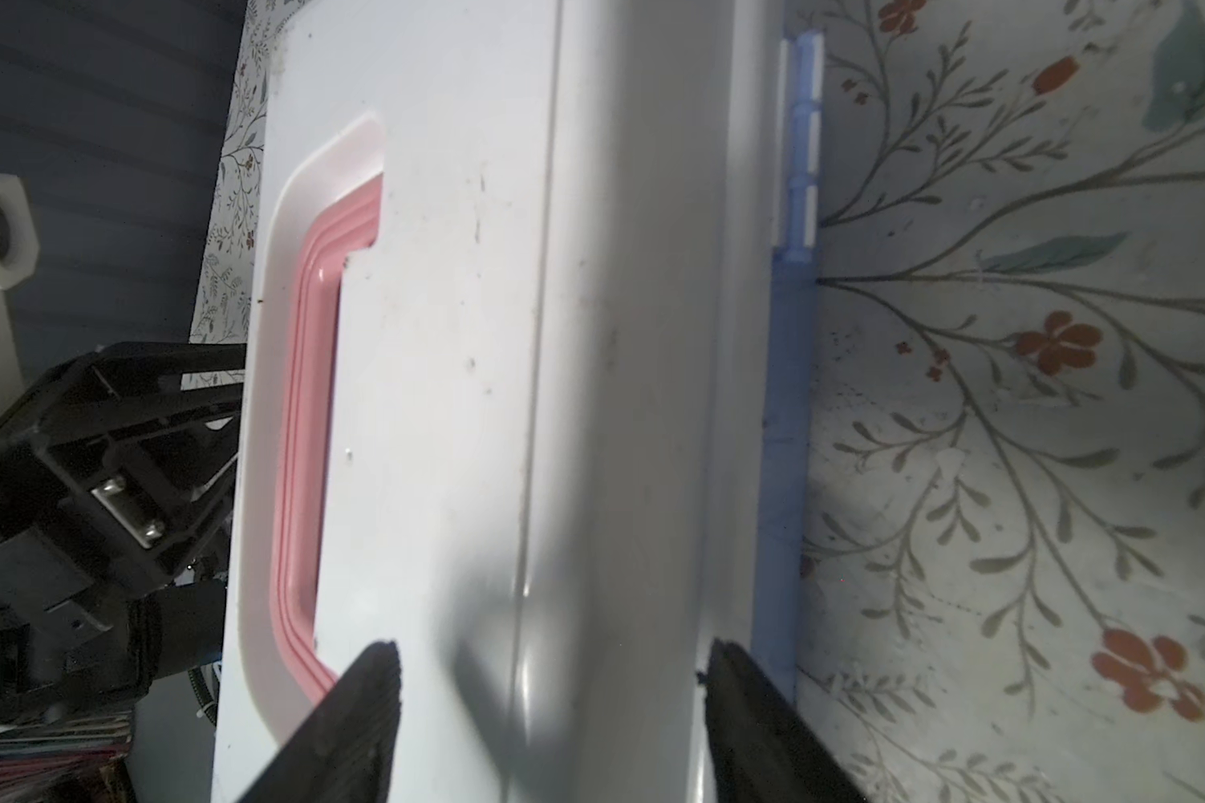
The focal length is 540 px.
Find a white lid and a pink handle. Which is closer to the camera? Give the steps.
White lid: pixel (463, 313), depth ≈ 9.3 cm
Pink handle: pixel (304, 435), depth ≈ 14.9 cm
Comparison: 9.3 < 14.9
Answer: white lid
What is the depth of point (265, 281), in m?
0.157
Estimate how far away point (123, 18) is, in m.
0.533
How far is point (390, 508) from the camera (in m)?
0.105
